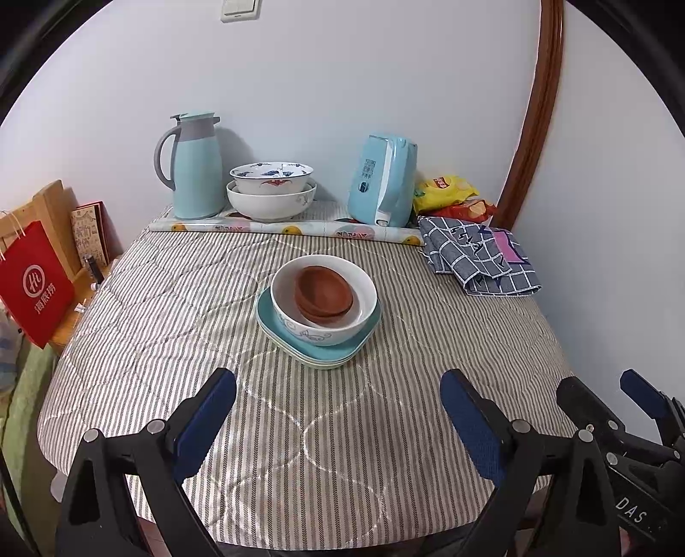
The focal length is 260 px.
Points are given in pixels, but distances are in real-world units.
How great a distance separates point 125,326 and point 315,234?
383 mm

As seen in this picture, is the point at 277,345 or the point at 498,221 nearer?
the point at 277,345

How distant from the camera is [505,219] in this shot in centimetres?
68.4

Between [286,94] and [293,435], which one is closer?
[293,435]

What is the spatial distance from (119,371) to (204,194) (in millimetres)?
402

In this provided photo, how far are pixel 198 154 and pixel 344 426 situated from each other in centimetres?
55.0

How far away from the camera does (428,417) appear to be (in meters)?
0.276

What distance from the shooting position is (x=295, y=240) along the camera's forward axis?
1.633 feet

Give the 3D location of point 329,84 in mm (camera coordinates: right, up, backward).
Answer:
(-21, 490, -457)

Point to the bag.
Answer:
(34, 281)

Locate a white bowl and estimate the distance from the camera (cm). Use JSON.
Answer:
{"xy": [364, 300], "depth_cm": 32.0}

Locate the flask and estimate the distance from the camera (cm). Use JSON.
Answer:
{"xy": [195, 167], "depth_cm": 44.0}

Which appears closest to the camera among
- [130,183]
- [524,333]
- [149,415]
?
[149,415]

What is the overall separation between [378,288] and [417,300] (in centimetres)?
6.7

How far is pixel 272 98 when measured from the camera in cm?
46.7

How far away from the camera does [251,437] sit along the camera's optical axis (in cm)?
23.6

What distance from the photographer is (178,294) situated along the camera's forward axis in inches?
14.22

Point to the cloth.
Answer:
(475, 254)

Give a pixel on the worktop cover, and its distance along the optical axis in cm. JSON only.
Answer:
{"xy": [342, 449], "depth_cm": 24.1}

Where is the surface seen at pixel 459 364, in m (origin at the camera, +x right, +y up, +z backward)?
(0.171, -0.095, -0.336)

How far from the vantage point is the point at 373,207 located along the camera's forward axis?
0.524 m

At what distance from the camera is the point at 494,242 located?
1.639 ft
